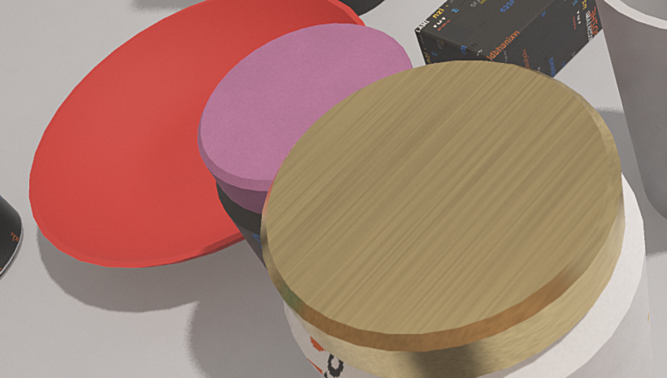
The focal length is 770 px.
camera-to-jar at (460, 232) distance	5.1 inches.
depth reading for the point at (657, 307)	10.4 inches.
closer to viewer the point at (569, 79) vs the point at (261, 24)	The point at (569, 79).
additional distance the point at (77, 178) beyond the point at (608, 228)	10.4 inches.
